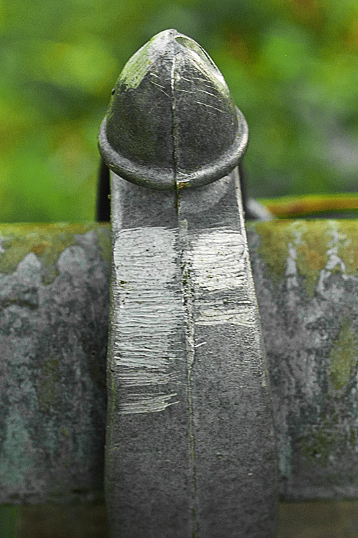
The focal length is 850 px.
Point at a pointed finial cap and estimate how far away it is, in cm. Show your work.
Position in the image: (172, 117)
Endpoints: (166, 31), (176, 187)
Size in pixels = sqrt((176 - 166)^2 + (187 - 31)^2) = 156 px
Physical size ≈ 2.2 cm
Depth = focal length * physical size / size in pixels = 850 * 2.2 / 156 = 12.0 cm
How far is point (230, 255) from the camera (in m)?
0.124
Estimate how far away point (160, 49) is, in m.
0.118
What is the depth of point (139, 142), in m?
0.121
